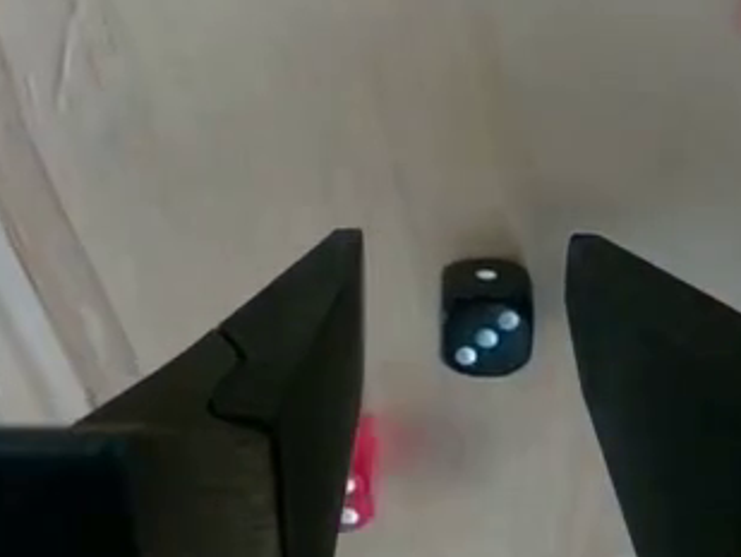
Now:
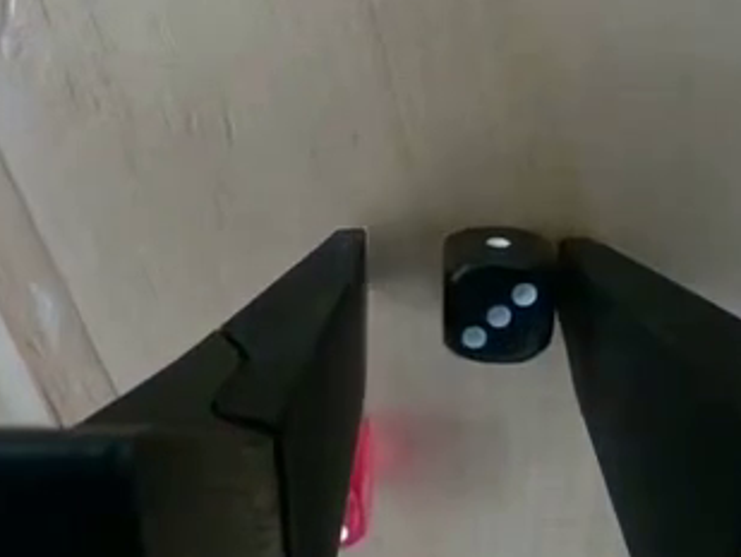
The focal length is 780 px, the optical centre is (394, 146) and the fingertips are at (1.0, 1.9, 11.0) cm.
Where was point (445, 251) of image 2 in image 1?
[442, 282]
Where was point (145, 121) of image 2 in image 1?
[180, 167]
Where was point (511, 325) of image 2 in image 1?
[498, 346]
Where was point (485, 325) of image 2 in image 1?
[475, 345]
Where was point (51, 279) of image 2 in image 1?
[99, 303]
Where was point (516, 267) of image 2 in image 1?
[501, 296]
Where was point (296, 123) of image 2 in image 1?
[308, 168]
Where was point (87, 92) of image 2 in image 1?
[130, 142]
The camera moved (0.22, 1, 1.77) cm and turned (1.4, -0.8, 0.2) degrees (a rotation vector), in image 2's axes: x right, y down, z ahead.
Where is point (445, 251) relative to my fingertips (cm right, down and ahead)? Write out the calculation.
Same point in image 1: (442, 282)
Lens distortion: small
Corrected for the turn = (442, 282) rotated by (-1.4, 0.8, -0.2) degrees = (454, 302)
Shift in y = 302 - 251 = 51 px
Pixels from centre = 302 - 146 = 156 px
Depth = (focal length * move down - pixels from centre * move ahead) / shift = (780 * 1 - 156 * 1.77) / 51 = (780 - 276.12) / 51 = 503.88 / 51 = 9.9 cm
Right of the camera = (x - centre x) * depth / focal length = (445 - 394) * 9.9 / 780 = 0.6 cm
Down from the camera = (y - centre y) * depth / focal length = (251 - 146) * 9.9 / 780 = 1.3 cm
From the fingertips = (right, down, depth) - fingertips = (0.6, 1.3, 9.9) - (1.0, 1.9, 11.0) = (-0.4, -0.6, -1.1) cm
Would closing now pinch that exact spot? yes
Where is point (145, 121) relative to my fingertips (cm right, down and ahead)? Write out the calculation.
Same point in image 1: (180, 167)
Lens distortion: small
Corrected for the turn = (180, 167) rotated by (-1.4, 0.8, -0.2) degrees = (192, 187)
Shift in y = 187 - 121 = 66 px
Pixels from centre = 187 - 146 = 41 px
Depth = (focal length * move down - pixels from centre * move ahead) / shift = (780 * 1 - 41 * 1.77) / 66 = (780 - 72.57) / 66 = 707.43 / 66 = 10.7 cm
Right of the camera = (x - centre x) * depth / focal length = (145 - 394) * 10.7 / 780 = -3.4 cm
Down from the camera = (y - centre y) * depth / focal length = (121 - 146) * 10.7 / 780 = -0.3 cm
From the fingertips = (right, down, depth) - fingertips = (-3.4, -0.3, 10.7) - (1.0, 1.9, 11.0) = (-4.4, -2.2, -0.3) cm
Would closing now pinch that exact spot? no
